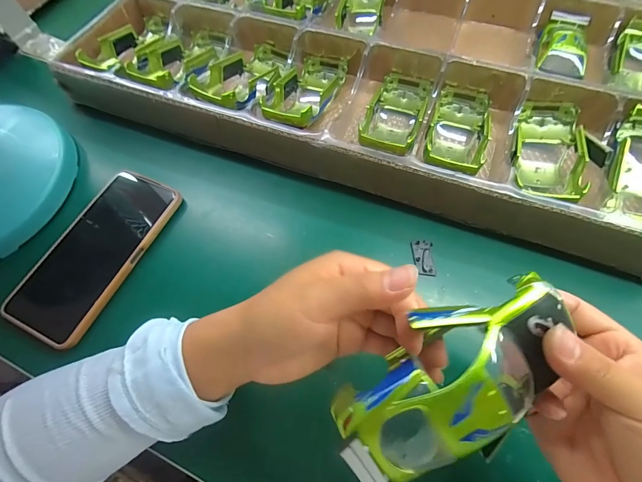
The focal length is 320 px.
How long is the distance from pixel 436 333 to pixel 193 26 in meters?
0.458

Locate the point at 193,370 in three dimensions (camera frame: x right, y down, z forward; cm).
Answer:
(-7.1, 7.2, 17.9)

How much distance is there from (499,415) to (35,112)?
0.504 metres

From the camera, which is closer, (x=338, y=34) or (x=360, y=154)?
(x=360, y=154)

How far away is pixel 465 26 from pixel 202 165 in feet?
1.272

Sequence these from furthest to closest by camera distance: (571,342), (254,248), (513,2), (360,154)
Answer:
1. (513,2)
2. (254,248)
3. (360,154)
4. (571,342)

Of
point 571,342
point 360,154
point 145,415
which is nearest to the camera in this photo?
point 571,342

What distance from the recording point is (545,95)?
1.059ft

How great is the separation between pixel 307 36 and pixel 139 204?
308 millimetres

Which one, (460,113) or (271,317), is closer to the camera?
(271,317)

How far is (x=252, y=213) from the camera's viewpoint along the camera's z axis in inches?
12.51

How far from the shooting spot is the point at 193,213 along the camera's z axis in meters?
0.320

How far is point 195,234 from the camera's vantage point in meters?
0.314

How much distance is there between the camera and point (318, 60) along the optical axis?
38.2 cm

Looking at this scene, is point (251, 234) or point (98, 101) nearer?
point (251, 234)

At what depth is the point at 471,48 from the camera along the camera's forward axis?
0.437 meters

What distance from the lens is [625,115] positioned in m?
0.291

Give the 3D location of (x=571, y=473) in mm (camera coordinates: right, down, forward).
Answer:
(126, 117, 160)

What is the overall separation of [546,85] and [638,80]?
0.136m

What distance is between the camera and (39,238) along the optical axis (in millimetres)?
312

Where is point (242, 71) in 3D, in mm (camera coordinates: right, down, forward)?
(-93, -200, 379)

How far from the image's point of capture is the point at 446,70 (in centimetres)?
32.8

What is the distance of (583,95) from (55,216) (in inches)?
20.94
